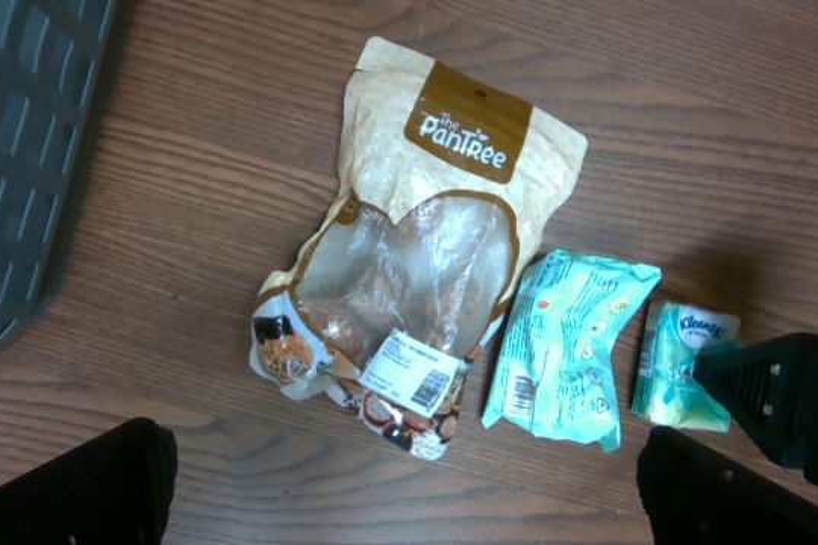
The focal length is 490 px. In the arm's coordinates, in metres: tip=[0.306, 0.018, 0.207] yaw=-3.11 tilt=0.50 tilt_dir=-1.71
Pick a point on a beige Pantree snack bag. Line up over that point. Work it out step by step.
Beige Pantree snack bag: pixel (376, 318)
Going straight down, the gripper lands at: (370, 346)
Gap right in the picture ≈ 0.002 m
Gap up in the picture ≈ 0.015 m
Picture right, in the arm's axes = (cos(yaw), sin(yaw)) = (cos(-3.11), sin(-3.11)) = (-1.000, -0.032)
Picture up, in the arm's axes = (-sin(yaw), cos(yaw)) = (0.032, -1.000)
Move = gap right × picture right + gap up × picture up = 0.002 × (-1.000, -0.032) + 0.015 × (0.032, -1.000) = (-0.002, -0.015) m
Goal = tip + move = (0.306, 0.018) + (-0.002, -0.015) = (0.304, 0.003) m
Distance to move = √((-0.002)² + (-0.015)²) = 0.015 m
Lined up to begin with (within 0.02 m)? 0.015 < 0.02, so yes
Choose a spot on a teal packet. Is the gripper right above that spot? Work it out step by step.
Teal packet: pixel (580, 295)
Going straight down, the gripper lands at: (370, 346)
Gap right in the picture ≈ 0.122 m
Gap up in the picture ≈ 0.028 m
Picture right, in the arm's axes = (cos(yaw), sin(yaw)) = (cos(-3.11), sin(-3.11)) = (-1.000, -0.032)
Picture up, in the arm's axes = (-sin(yaw), cos(yaw)) = (0.032, -1.000)
Move = gap right × picture right + gap up × picture up = 0.122 × (-1.000, -0.032) + 0.028 × (0.032, -1.000) = (-0.121, -0.032) m
Goal = tip + move = (0.306, 0.018) + (-0.121, -0.032) = (0.185, -0.014) m
Distance to move = √((-0.121)² + (-0.032)²) = 0.125 m
Lined up (within 0.02 m)? 0.125 ≥ 0.02, so no
